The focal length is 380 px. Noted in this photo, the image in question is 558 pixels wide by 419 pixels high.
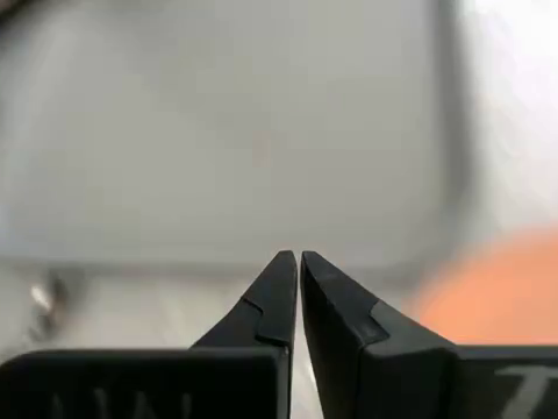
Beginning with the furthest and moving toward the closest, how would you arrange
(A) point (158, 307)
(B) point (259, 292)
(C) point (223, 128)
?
(C) point (223, 128)
(A) point (158, 307)
(B) point (259, 292)

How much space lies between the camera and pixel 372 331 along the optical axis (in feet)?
0.210

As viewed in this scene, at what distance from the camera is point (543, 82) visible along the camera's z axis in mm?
247

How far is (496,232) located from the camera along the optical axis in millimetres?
225

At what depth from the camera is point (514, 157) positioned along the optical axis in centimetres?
23.7

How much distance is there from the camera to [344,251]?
250 mm

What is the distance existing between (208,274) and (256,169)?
0.087m

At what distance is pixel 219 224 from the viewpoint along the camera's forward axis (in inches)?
11.34

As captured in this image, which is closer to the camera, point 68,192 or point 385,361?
point 385,361

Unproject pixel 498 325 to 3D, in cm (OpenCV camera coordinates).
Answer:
(11.2, 5.9, 19.5)

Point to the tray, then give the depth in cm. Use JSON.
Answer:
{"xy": [224, 128], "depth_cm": 31.6}

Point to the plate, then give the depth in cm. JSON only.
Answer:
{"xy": [533, 279], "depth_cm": 20.0}

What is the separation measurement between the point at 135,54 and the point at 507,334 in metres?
0.398

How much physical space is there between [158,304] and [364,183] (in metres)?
0.175

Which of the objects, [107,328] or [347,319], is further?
[107,328]

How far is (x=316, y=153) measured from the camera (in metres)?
0.281

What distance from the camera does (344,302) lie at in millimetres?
74

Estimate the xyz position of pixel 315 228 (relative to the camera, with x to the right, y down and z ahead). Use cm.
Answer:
(2.5, 1.3, 26.2)

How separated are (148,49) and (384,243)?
30.8cm
